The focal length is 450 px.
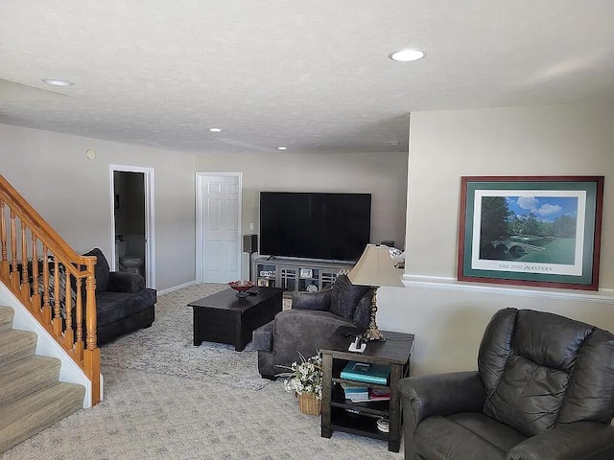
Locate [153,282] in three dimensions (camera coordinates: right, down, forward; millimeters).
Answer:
(-2400, 815, 6957)

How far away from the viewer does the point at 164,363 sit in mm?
4312

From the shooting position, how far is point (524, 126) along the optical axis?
3383 millimetres

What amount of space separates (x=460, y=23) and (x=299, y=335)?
110 inches

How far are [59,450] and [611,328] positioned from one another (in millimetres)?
3884

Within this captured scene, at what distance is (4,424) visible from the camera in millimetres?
2865

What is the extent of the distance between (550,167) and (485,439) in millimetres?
2111

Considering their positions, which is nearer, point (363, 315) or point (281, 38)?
point (281, 38)

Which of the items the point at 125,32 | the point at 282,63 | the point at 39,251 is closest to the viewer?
the point at 125,32

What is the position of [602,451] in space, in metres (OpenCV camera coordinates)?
(1.33, 1.00, 2.01)

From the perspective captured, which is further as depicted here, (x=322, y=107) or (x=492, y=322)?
(x=322, y=107)

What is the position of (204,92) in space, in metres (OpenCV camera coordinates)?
(-0.68, -0.91, 2.96)

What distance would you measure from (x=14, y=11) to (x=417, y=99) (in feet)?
7.72

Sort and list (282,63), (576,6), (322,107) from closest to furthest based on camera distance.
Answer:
(576,6)
(282,63)
(322,107)

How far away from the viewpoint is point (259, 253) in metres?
7.62

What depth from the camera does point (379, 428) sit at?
3.02 metres

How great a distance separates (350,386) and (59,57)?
2.67 m

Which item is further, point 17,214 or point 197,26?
point 17,214

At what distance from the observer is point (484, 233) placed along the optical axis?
3535mm

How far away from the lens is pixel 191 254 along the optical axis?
7.96 meters

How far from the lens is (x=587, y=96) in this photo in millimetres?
3002

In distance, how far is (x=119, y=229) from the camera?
8188mm

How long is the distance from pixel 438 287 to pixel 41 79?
3.13 m
